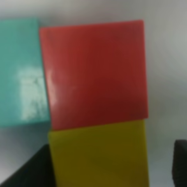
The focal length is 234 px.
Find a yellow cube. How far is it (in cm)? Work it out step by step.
Position in the image: (99, 153)
Edge pixels: (52, 160), (146, 153)
Apparent span = √((146 - 52)² + (160 - 153)²) = 94 px
Physical span ≈ 4.0 cm
Depth = focal length · physical span / apparent span = 234 · 4.0 / 94 = 10.0 cm
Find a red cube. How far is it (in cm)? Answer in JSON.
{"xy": [95, 71], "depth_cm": 9.6}
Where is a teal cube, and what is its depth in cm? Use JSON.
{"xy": [11, 71], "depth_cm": 9.8}
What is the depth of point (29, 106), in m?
0.100
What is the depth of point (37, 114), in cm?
10.1
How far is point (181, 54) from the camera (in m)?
0.134
